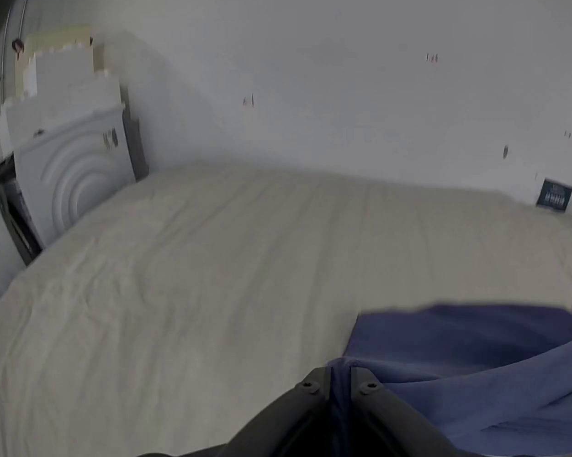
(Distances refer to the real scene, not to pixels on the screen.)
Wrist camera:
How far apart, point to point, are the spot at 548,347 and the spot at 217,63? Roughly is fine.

Best guess: 125 cm.

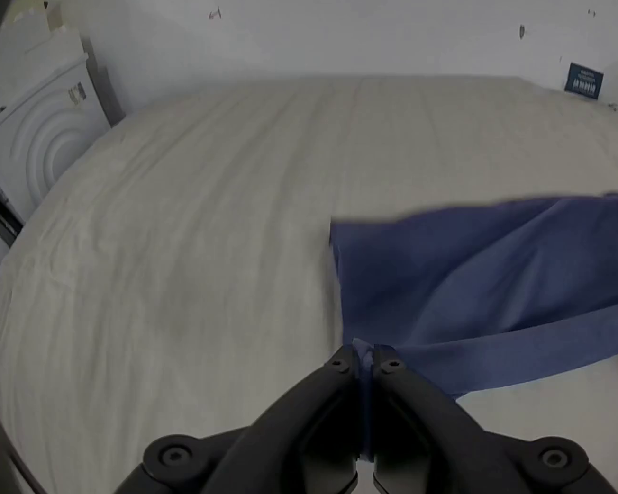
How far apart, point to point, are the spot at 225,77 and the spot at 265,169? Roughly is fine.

Best guess: 71 cm.

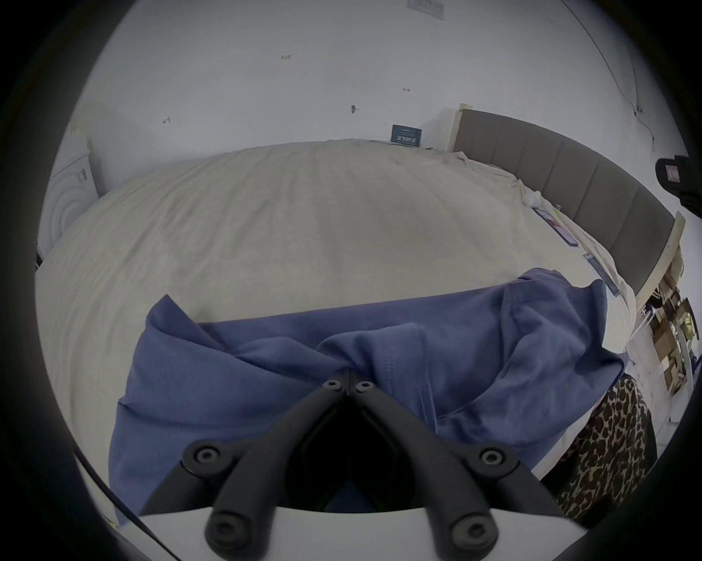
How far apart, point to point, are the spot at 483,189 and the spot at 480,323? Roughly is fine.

Best guess: 49 cm.

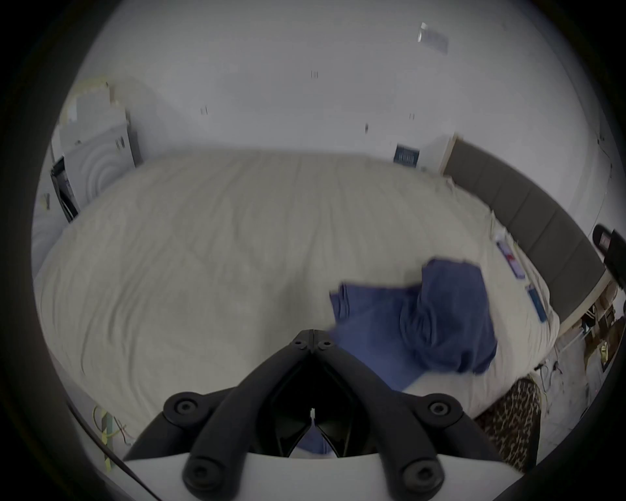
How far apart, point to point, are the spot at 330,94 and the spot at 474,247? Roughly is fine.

Best guess: 100 cm.

